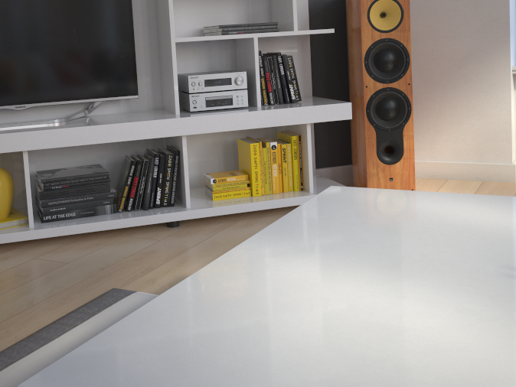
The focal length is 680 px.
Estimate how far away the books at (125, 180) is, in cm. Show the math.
Opposite edges: (132, 157), (117, 210)
Real span ≈ 25.7 cm
Span in pixels = √((132 - 117)² + (210 - 157)²) = 55 px
Distance from the camera = focal length · real span / span in pixels = 680 · 25.7 / 55 = 317.7 cm
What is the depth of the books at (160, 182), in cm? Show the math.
Opposite edges: (162, 150), (159, 207)
Real span ≈ 26.8 cm
Span in pixels = √((162 - 159)² + (207 - 150)²) = 57 px
Distance from the camera = focal length · real span / span in pixels = 680 · 26.8 / 57 = 319.7 cm
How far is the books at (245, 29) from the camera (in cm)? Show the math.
Opposite edges: (203, 31), (277, 26)
Real span ≈ 36.9 cm
Span in pixels = √((277 - 203)² + (31 - 26)²) = 74 px
Distance from the camera = focal length · real span / span in pixels = 680 · 36.9 / 74 = 339.1 cm
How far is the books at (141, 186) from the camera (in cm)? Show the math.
Opposite edges: (143, 156), (139, 209)
Real span ≈ 25.1 cm
Span in pixels = √((143 - 139)² + (209 - 156)²) = 53 px
Distance from the camera = focal length · real span / span in pixels = 680 · 25.1 / 53 = 322.0 cm
